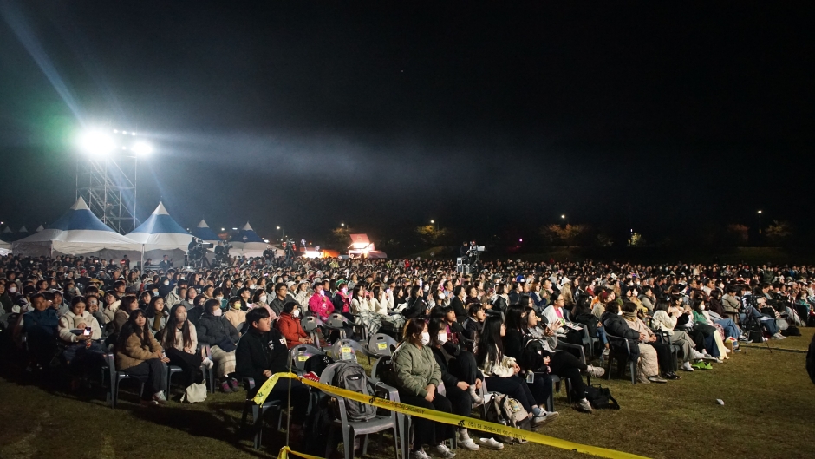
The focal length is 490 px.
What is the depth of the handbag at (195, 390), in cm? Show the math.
Edge pixels: (181, 396), (207, 396)
True size ≈ 31.4 cm
Size in pixels = 207 − 181 = 26 px
Depth = focal length × true size / size in pixels = 490 × 31.4 / 26 = 591.8 cm
